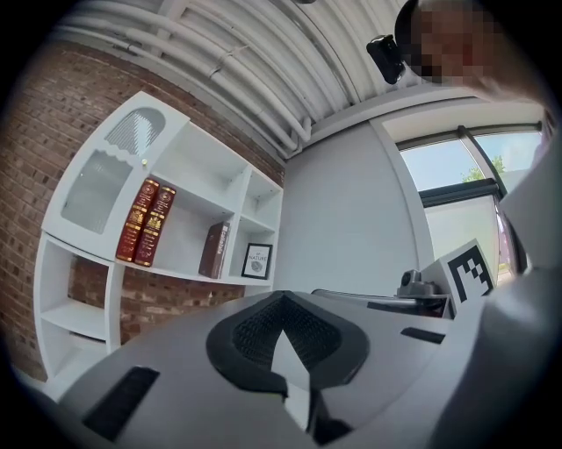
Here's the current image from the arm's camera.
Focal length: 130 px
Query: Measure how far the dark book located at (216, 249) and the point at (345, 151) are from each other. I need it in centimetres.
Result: 128.6 centimetres
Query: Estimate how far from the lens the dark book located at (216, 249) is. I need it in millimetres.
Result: 505 millimetres
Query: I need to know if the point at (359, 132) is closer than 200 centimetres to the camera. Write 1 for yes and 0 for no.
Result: 1
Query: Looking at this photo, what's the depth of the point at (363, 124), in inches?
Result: 40.0 inches
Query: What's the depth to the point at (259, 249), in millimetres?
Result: 763 millimetres
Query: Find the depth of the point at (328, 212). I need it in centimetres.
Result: 97.9 centimetres
